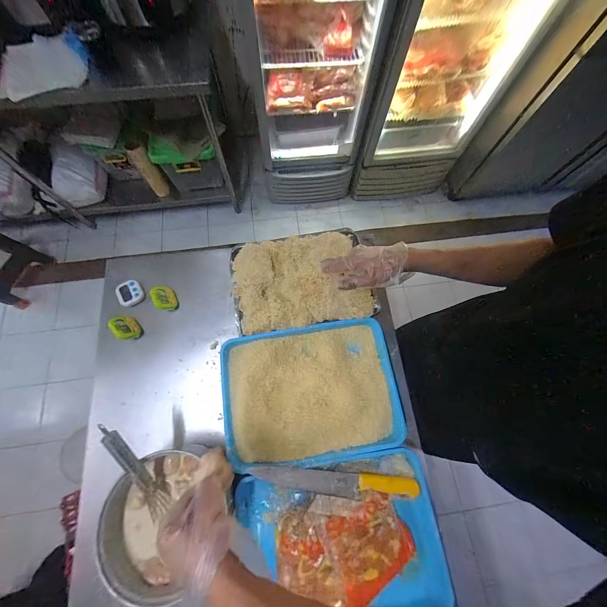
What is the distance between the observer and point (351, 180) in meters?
1.57

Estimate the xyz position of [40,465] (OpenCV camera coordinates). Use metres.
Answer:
(-1.276, 0.784, 1.263)

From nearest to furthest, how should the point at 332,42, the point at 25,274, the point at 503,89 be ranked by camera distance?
the point at 332,42 < the point at 503,89 < the point at 25,274

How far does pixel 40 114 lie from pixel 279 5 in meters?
1.12

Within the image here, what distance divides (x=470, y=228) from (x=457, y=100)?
74.3 centimetres

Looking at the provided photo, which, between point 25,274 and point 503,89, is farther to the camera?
point 25,274

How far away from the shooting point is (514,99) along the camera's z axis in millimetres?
1206

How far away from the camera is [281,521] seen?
56.2cm

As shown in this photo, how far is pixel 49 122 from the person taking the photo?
1.20 meters

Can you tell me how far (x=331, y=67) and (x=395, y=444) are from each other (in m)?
1.42

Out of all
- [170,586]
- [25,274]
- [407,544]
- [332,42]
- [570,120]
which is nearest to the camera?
[170,586]

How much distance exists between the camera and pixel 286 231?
1807 millimetres

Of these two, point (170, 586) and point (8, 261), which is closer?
point (170, 586)

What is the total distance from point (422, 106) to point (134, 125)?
132.9 centimetres

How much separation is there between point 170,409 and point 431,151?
1.73m

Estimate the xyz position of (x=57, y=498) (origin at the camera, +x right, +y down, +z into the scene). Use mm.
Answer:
(-1132, 901, 1201)

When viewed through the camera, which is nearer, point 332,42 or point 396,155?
point 332,42

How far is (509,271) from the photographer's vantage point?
46.5 centimetres

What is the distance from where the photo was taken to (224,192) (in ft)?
5.34

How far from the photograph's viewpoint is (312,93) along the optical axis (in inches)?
47.25

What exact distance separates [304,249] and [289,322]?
20.1 centimetres

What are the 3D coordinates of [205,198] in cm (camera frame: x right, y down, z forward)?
(-62.2, -66.3, 165.0)

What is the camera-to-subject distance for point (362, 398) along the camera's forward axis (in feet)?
2.04
